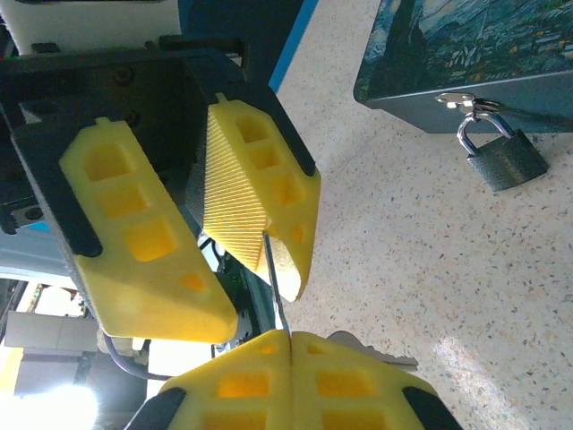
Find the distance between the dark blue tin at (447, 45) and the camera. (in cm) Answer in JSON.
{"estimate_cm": 18.6}
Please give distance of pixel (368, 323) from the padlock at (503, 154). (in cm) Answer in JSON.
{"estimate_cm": 16.6}
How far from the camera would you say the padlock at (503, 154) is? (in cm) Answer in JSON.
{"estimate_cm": 19.6}
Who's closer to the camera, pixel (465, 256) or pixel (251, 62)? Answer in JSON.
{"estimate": "pixel (465, 256)"}
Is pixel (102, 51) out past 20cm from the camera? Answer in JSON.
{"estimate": false}
